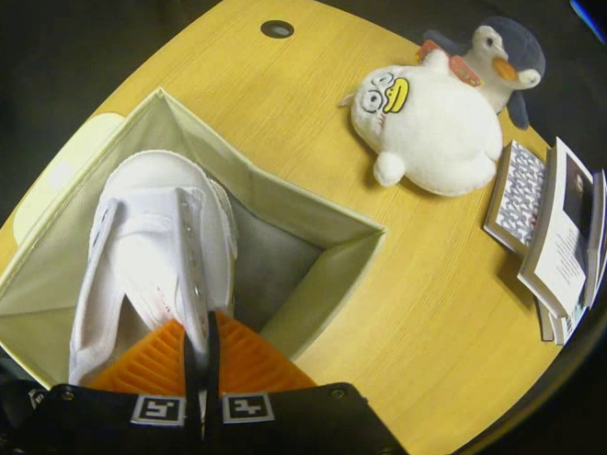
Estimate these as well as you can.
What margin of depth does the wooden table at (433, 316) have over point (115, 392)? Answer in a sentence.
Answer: The depth gap between point (115, 392) and the farther wooden table at (433, 316) is 286 mm.
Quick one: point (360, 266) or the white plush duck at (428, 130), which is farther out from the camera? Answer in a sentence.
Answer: Of the white plush duck at (428, 130) and point (360, 266), the one farther from the camera is the white plush duck at (428, 130).
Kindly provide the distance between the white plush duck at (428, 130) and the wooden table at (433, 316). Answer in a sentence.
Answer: The vector from the white plush duck at (428, 130) to the wooden table at (433, 316) has a length of 248 mm.
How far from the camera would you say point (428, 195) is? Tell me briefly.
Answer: The camera is separated from point (428, 195) by 381 mm.
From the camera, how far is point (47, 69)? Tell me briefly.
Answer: Along the camera's viewing axis, point (47, 69) is 441 mm out.
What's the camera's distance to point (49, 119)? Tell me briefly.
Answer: The range from the camera to point (49, 119) is 551 mm.
